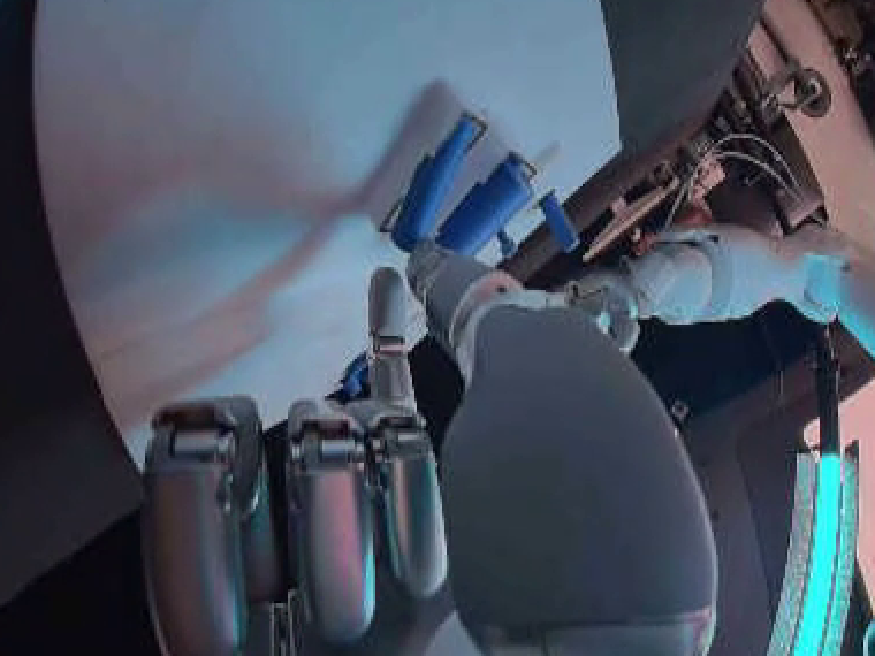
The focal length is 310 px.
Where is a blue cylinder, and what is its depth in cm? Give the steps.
Location: (505, 192)
Endpoints: (470, 192), (503, 224)
Apparent size = sqrt((503 - 470)^2 + (224 - 192)^2) = 46 px
True size ≈ 2.0 cm
Depth = focal length * true size / apparent size = 310 * 2.0 / 46 = 13.5 cm
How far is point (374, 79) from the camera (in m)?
0.077
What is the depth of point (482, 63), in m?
0.095
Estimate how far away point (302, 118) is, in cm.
7.3
